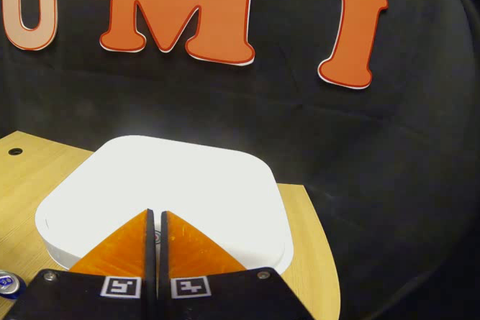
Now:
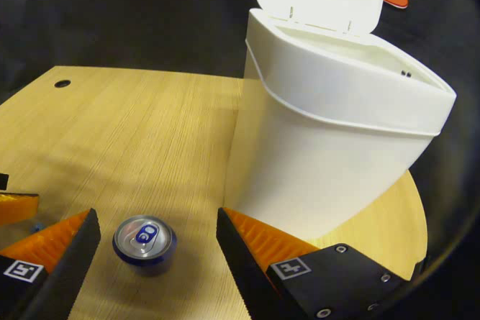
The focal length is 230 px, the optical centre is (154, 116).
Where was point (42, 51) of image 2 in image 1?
[6, 115]
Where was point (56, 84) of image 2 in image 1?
[10, 151]
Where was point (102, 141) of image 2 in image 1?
[23, 213]
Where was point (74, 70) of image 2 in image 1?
[30, 139]
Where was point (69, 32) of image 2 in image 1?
[27, 103]
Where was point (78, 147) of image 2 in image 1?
[4, 214]
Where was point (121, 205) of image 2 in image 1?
[18, 266]
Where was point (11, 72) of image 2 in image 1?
out of view
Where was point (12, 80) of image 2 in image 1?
out of view
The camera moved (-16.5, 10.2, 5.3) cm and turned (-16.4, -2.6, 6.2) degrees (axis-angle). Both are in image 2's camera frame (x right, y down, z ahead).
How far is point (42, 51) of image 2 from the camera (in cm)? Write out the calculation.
In image 1: (6, 115)
Lens distortion: too large to triangulate
Depth by eye ≈ 73.5 cm
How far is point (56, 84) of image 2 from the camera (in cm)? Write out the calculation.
In image 1: (10, 151)
Lens distortion: too large to triangulate
Depth by eye ≈ 68.9 cm
